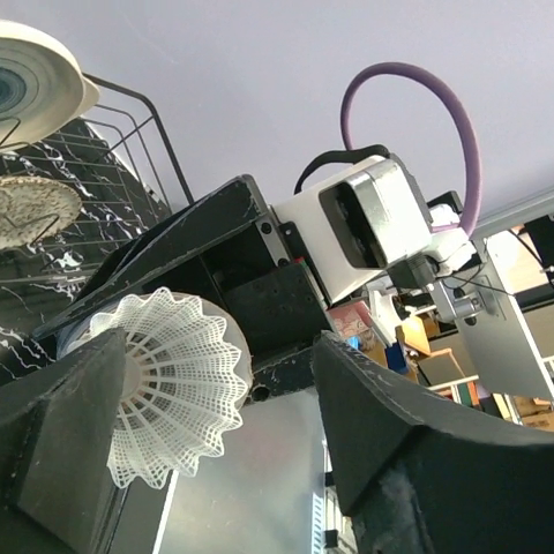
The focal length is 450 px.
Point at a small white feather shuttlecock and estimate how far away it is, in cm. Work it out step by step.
Pixel: (181, 391)
Edge pixels: (137, 295), (196, 473)
Span in pixels = √((196 − 137)² + (473 − 295)²) = 188 px
Actual span ≈ 6.5 cm
Depth = focal length × actual span ÷ span in pixels = 450 × 6.5 ÷ 188 = 15.6 cm
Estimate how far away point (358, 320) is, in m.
0.960
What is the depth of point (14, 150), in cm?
56.5
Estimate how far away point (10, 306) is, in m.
0.481
